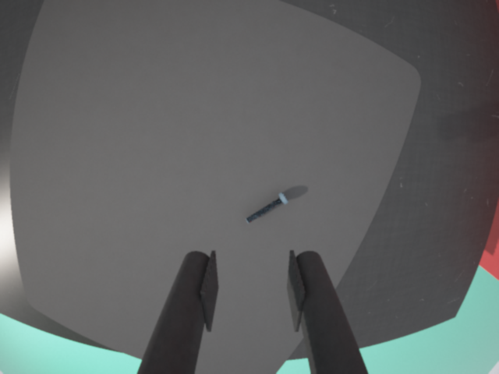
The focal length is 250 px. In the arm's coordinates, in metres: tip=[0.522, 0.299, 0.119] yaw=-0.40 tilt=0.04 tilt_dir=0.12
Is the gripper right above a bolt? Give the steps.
Bolt: at (267, 208)
Where the gripper would land: (248, 200)
Error right in the image ~ 0.015 m
Error up in the image ~ -0.004 m
Image right, in the arm's axes = (cos(yaw), sin(yaw)) = (cos(-0.40), sin(-0.40)) = (0.921, -0.389)
Image up, in the arm's axes = (-sin(yaw), cos(yaw)) = (0.389, 0.921)
Move = error right * image right + error up * image up = 0.015 * (0.921, -0.389) + (-0.004) * (0.389, 0.921) = (0.012, -0.010) m
Target = tip + move = (0.522, 0.299) + (0.012, -0.010) = (0.534, 0.289) m
Length of the move = sqrt(0.012**2 + (-0.010)**2) = 0.016 m
Lined up (within 0.02 m)? 0.016 < 0.02, so yes
